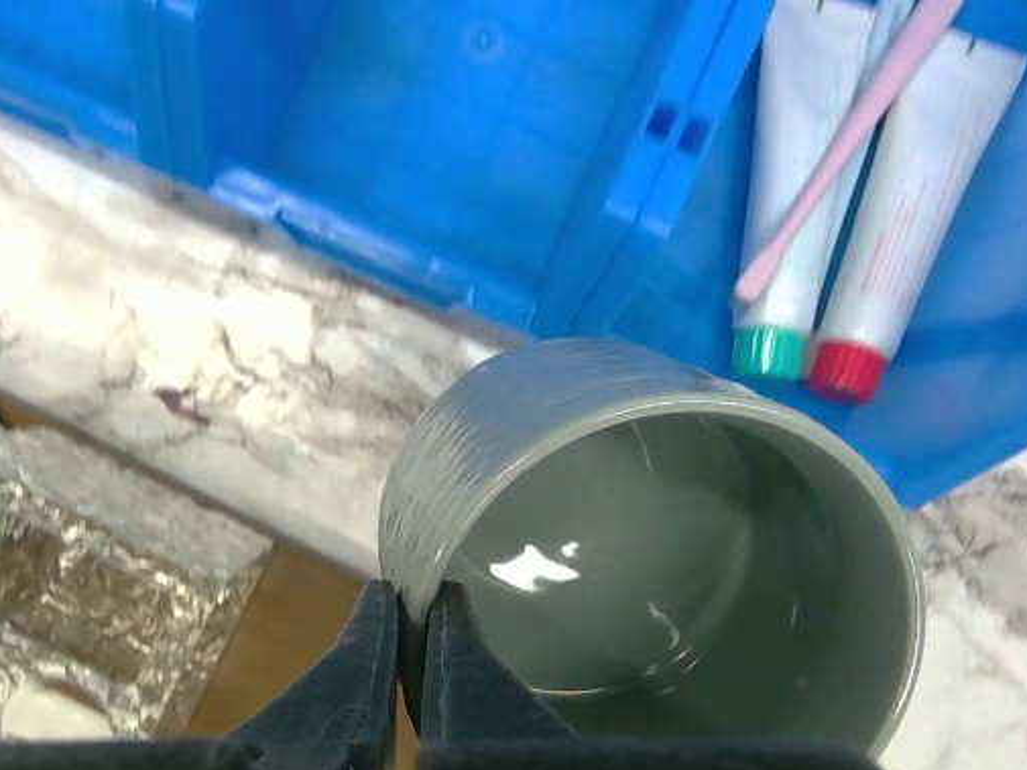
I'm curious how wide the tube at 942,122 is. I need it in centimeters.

3.5 centimeters

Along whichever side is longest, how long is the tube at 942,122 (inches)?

6.5 inches

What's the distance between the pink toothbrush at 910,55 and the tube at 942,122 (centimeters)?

3.1 centimeters

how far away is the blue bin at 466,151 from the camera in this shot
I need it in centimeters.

34.0 centimeters

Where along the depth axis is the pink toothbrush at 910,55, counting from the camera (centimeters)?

32.6 centimeters

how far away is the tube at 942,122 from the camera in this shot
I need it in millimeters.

328 millimeters

